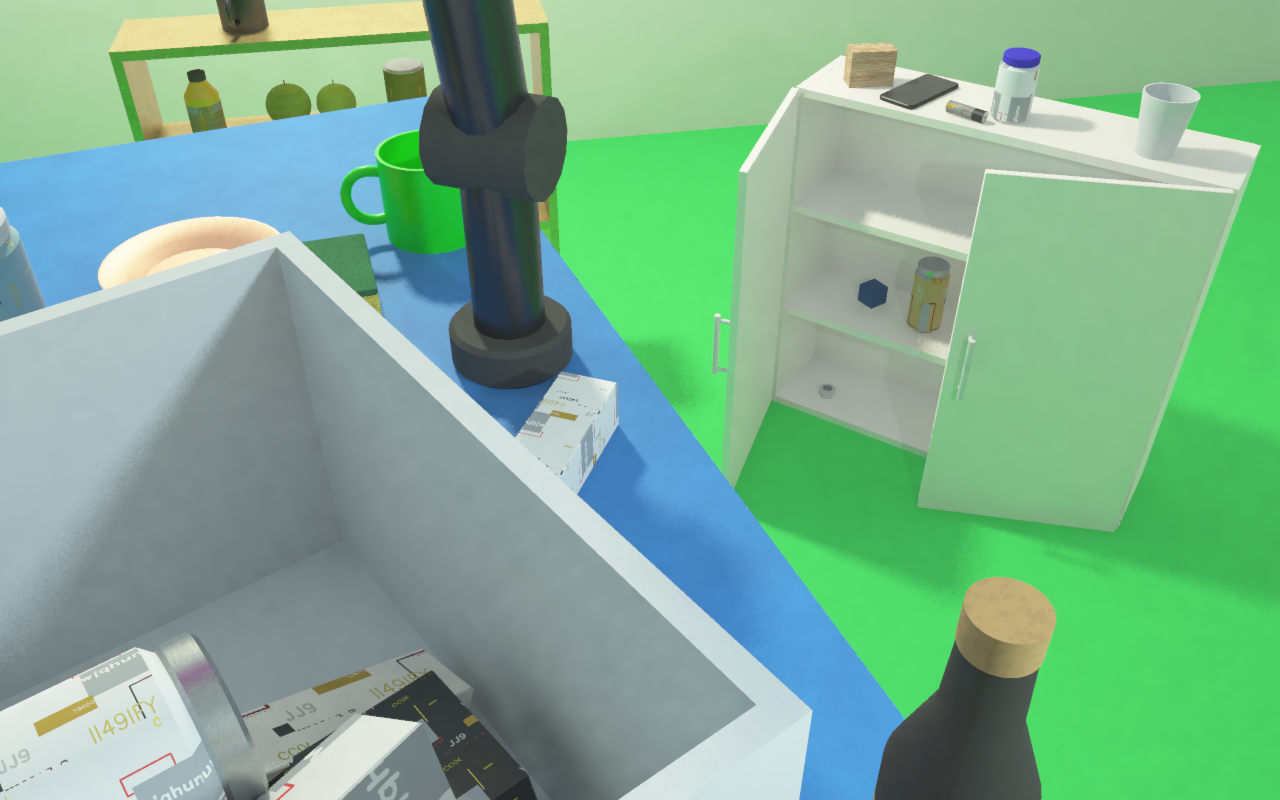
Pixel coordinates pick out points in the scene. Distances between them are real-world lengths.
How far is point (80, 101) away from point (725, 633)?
3289mm

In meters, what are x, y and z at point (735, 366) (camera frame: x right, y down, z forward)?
(0.166, -0.058, 1.931)

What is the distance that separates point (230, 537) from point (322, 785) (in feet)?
0.96

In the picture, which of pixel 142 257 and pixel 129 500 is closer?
pixel 129 500

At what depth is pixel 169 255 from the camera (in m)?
1.01

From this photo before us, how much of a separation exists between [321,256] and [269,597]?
368mm

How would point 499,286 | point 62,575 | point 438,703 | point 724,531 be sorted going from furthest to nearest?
point 499,286 > point 724,531 > point 62,575 > point 438,703

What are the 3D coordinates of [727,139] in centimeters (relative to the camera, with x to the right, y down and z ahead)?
(27.5, -81.8, 347.9)

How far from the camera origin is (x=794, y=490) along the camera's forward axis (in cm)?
216.9

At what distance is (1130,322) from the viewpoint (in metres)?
1.81

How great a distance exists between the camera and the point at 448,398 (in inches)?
19.03

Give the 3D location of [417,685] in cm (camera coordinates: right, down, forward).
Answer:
(-10.5, 13.5, 52.3)

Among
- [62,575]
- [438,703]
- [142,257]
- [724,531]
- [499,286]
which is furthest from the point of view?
[142,257]

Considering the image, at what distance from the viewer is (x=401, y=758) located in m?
0.42

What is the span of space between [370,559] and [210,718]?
0.955 ft

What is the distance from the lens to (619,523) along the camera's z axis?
73.8 centimetres

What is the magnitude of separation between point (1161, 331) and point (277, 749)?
167.6 centimetres

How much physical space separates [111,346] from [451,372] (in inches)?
13.27

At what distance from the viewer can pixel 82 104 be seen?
310.9cm

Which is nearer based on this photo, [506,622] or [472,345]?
[506,622]

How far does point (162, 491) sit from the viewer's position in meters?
0.62

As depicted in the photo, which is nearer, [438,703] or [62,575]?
[438,703]

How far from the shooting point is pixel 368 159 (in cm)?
118.5
